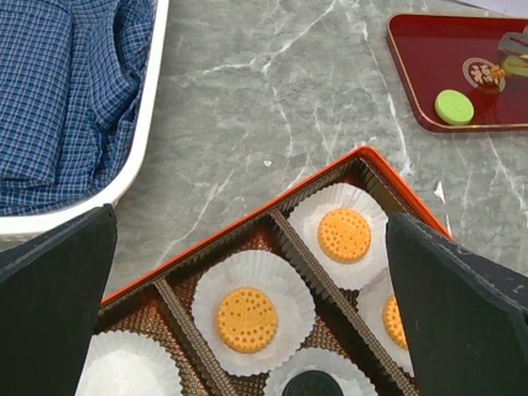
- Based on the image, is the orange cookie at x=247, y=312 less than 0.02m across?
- no
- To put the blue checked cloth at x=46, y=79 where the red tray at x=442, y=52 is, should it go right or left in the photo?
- right
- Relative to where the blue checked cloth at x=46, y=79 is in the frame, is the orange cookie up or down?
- down
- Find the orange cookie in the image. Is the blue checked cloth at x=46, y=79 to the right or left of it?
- left
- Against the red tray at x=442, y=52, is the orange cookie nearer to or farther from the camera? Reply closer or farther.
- closer
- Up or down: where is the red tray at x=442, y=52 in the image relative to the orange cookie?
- up
